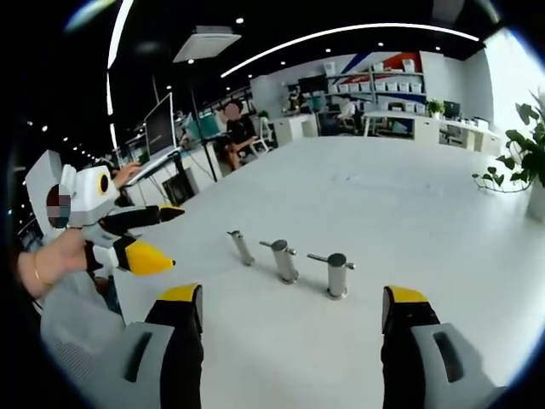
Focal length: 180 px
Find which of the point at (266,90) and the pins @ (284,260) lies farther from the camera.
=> The point at (266,90).
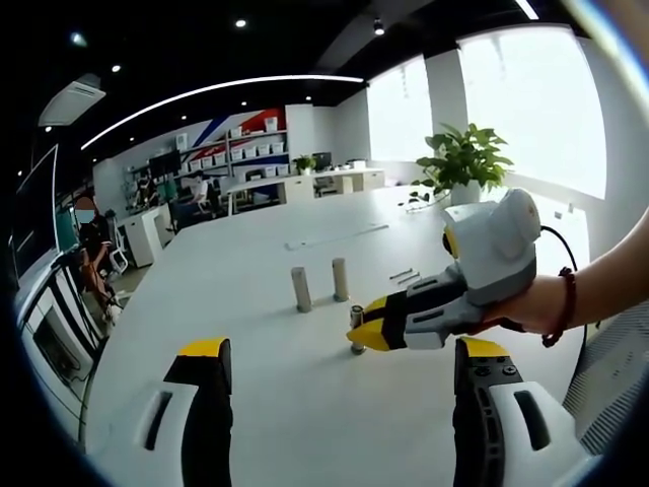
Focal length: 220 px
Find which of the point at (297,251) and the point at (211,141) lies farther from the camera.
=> The point at (211,141).
